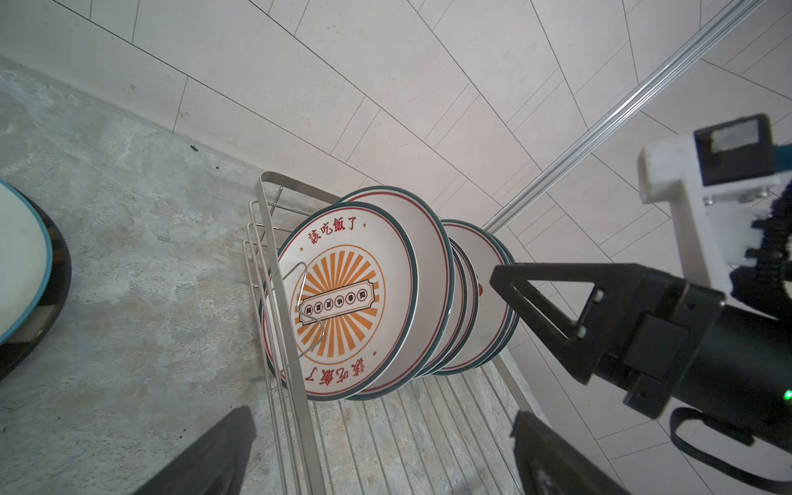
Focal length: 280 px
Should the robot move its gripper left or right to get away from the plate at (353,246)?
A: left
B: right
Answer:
B
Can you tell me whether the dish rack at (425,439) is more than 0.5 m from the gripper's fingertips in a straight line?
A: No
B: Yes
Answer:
A
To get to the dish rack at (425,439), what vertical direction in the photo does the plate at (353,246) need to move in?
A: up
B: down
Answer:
B
